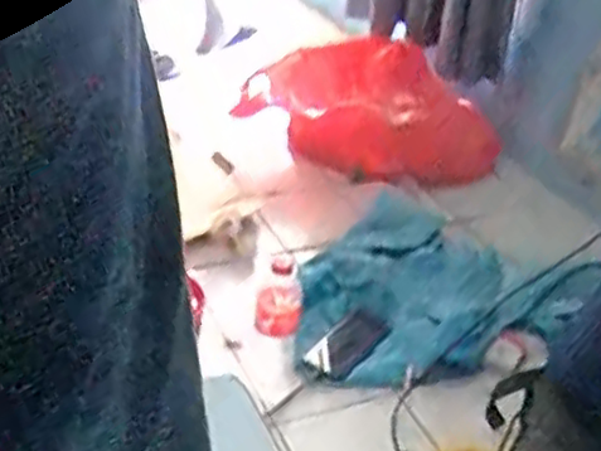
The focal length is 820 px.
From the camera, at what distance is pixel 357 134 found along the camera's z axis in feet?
5.959

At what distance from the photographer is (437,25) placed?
2.001 meters

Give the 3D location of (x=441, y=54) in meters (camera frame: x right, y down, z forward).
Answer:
(0.345, -0.417, 1.986)

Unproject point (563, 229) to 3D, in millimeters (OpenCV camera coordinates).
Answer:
(506, 8, 1554)

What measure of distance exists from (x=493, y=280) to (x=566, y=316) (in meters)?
0.164

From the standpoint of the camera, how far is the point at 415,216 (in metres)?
1.616

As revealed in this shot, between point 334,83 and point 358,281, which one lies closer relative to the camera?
point 358,281

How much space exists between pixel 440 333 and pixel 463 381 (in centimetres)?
11.4

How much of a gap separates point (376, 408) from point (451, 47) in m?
1.070

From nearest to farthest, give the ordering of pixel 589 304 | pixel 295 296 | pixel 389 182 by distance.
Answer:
pixel 295 296, pixel 589 304, pixel 389 182

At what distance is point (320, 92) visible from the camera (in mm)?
1929

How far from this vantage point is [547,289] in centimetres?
141.1

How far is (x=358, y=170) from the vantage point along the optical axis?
1.764 metres

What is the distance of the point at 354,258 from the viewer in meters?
1.470

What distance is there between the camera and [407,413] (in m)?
1.208

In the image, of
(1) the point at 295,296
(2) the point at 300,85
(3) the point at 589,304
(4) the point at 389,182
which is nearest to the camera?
(1) the point at 295,296

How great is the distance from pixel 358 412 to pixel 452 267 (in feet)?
1.300

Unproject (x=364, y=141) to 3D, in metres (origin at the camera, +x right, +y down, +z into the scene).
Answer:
(0.141, -0.184, 1.795)

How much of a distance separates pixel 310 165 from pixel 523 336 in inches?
26.91

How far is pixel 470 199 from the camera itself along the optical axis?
1770 millimetres

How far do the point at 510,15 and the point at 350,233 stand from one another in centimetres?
65.8

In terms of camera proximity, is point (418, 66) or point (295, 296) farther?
point (418, 66)

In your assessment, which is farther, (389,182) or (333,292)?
(389,182)
